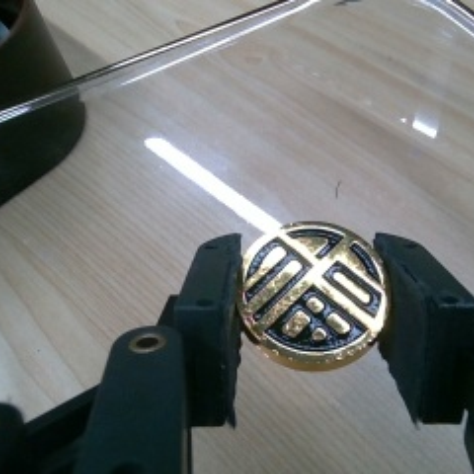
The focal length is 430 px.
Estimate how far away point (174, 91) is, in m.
0.24
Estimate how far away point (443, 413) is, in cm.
7.6
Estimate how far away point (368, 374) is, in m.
0.16
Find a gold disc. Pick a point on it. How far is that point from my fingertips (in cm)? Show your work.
Where the fingertips would meet: at (303, 269), depth ≈ 11.2 cm
Gold disc: at (313, 301), depth ≈ 8.7 cm
Forward = object depth − fingertip depth = 8.7 − 11.2 = -2.5 cm
Right of the fingertips ≈ 0.0 cm
Down from the fingertips ≈ 0.5 cm
Distance = √(forward² + right² + down²) = √((-2.5)² + 0.0² + 0.5²) = 2.5 cm
